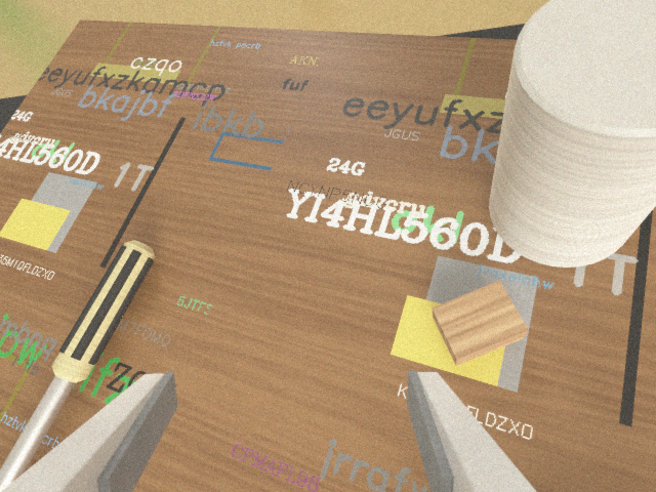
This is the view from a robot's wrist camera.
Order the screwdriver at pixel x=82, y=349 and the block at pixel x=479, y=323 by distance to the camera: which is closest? The block.
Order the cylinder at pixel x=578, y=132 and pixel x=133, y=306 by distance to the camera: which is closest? The cylinder at pixel x=578, y=132.
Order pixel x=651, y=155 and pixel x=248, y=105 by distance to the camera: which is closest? Pixel x=651, y=155.
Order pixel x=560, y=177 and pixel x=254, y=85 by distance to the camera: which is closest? Pixel x=560, y=177.
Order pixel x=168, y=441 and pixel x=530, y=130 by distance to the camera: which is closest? Pixel x=530, y=130.
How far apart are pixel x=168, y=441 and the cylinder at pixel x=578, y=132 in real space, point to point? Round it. Approx. 19 cm.
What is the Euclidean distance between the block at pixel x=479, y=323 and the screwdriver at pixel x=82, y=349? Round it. Approx. 17 cm.
